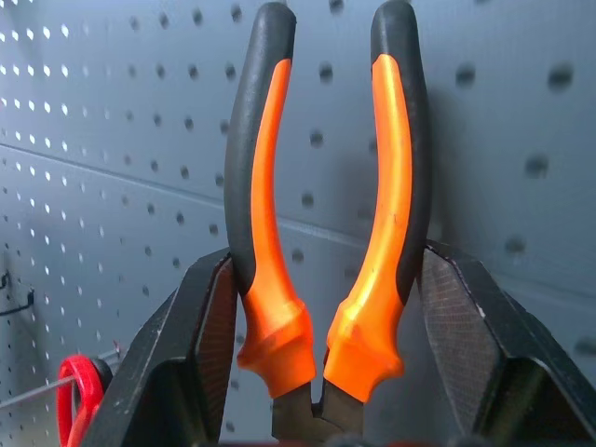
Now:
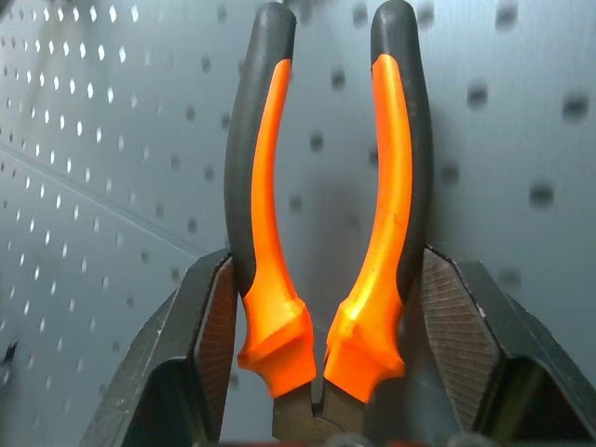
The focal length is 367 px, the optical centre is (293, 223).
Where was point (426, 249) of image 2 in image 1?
on the gripper
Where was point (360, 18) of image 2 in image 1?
out of view
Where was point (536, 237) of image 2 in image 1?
[333, 102]
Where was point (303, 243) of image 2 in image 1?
[197, 150]
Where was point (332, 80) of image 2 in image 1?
[192, 17]
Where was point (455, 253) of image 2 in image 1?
on the gripper
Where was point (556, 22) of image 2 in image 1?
out of view
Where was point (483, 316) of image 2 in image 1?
on the gripper
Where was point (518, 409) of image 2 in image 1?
on the gripper
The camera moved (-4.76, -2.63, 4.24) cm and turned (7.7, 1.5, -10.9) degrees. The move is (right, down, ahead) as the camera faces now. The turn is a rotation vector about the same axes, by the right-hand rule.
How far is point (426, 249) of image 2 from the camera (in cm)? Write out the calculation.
Match in image 1: it moves with the camera, so can't triangulate
Depth ≈ 9.1 cm
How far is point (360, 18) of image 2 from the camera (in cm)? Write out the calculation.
Match in image 1: out of view, so can't triangulate
Depth ≈ 12.8 cm
